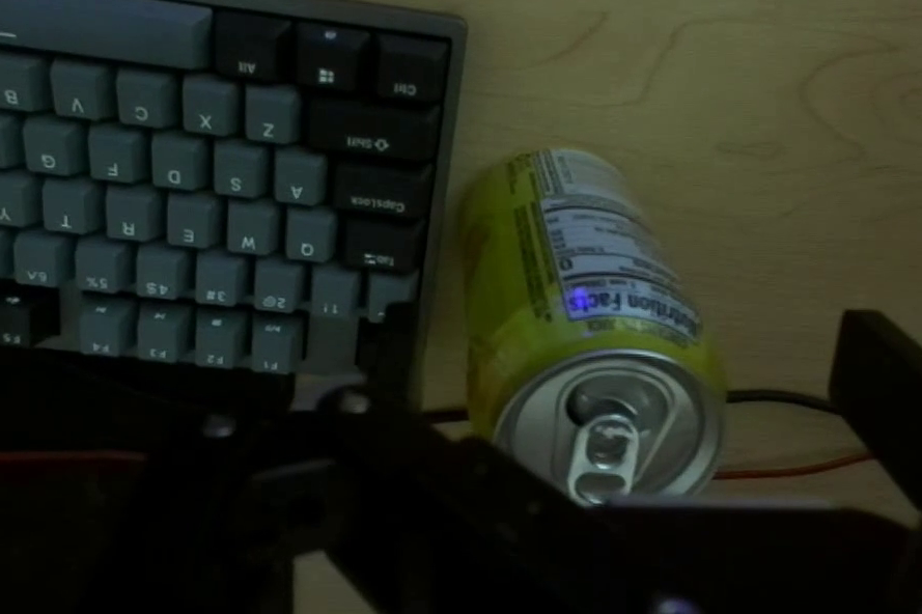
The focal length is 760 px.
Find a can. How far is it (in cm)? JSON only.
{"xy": [597, 373], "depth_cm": 17.8}
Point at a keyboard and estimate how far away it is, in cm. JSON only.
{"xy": [141, 150], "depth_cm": 24.8}
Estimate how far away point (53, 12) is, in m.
0.228
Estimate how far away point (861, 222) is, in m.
0.294
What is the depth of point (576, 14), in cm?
26.0
